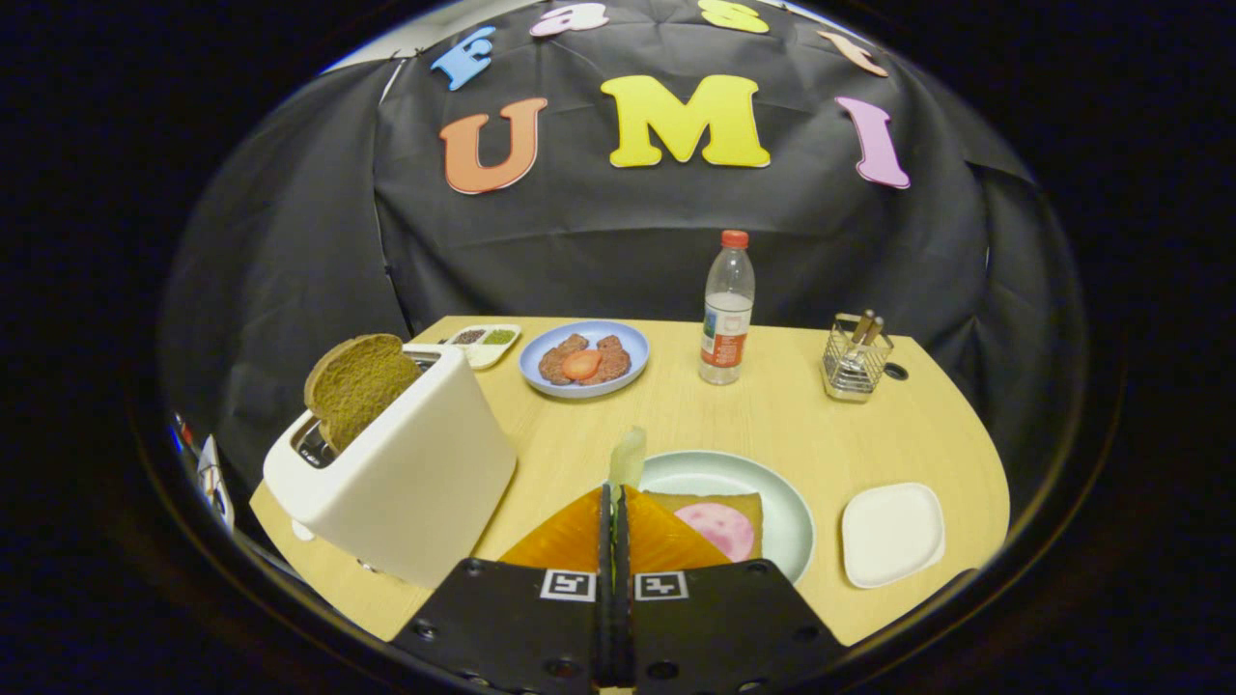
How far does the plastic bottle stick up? 23.5 cm
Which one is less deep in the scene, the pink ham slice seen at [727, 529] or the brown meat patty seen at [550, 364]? the pink ham slice
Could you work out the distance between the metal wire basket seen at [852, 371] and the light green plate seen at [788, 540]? 29.6 cm
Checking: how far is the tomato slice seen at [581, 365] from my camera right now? 46.5 cm
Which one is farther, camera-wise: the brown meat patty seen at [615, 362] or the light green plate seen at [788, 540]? the brown meat patty
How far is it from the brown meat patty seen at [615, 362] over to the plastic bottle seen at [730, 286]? 21.8 cm
